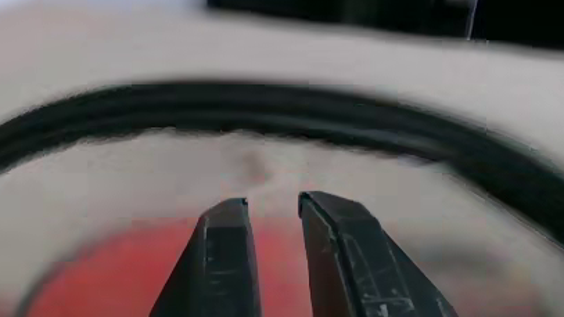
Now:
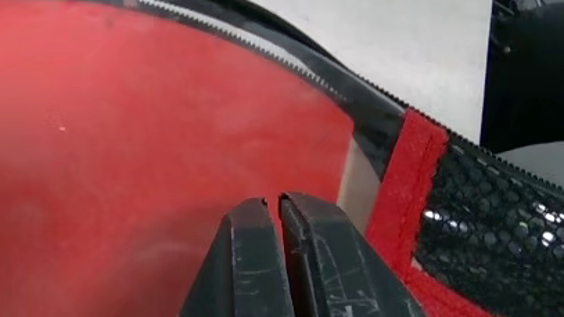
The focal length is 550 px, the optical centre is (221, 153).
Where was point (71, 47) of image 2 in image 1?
hidden
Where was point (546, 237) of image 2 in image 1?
out of view
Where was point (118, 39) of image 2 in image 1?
hidden
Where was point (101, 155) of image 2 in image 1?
out of view
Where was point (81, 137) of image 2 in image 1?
out of view
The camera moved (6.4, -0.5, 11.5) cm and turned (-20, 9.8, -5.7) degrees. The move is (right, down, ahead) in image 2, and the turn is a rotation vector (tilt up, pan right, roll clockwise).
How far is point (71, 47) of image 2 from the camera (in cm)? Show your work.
In image 1: hidden, so can't triangulate
Depth by eye ≈ 13.8 cm
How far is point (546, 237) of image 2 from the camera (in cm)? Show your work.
In image 1: out of view, so can't triangulate
Depth by eye ≈ 11.8 cm
